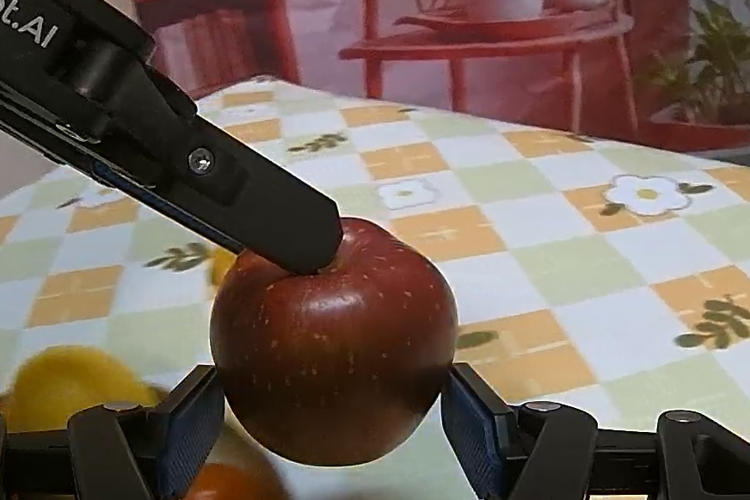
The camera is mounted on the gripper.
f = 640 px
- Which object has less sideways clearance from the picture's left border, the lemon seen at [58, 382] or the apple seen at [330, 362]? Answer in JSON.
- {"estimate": "the lemon"}
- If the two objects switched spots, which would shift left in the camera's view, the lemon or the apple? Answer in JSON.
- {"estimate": "the apple"}
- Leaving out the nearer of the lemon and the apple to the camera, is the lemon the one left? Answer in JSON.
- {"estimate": "yes"}
